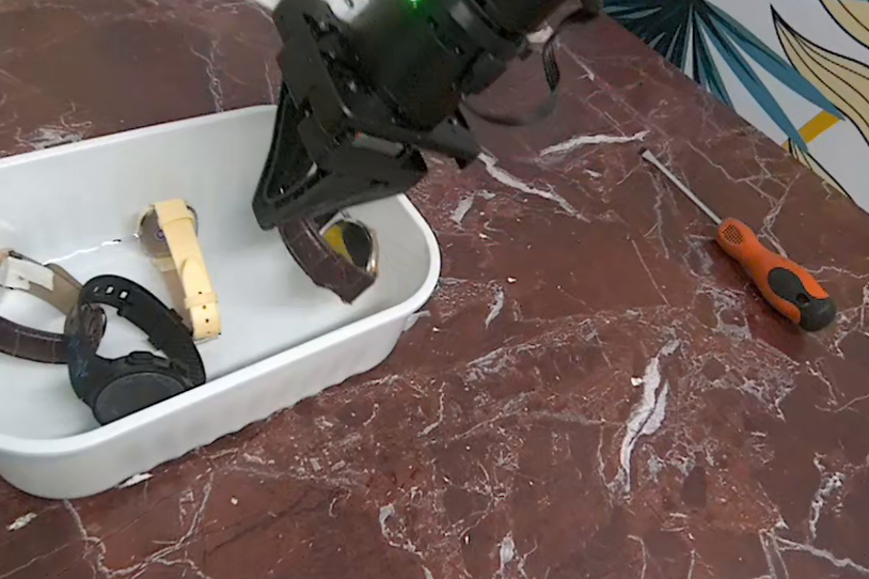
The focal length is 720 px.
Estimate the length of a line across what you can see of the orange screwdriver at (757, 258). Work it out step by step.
Actual span ≈ 19.9 cm
Edge pixels: (642, 151), (828, 324)
Span in the image = √((828 - 642)² + (324 - 151)²) = 254 px
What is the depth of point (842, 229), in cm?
61.7
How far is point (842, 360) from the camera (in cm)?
51.1
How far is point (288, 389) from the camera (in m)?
0.352
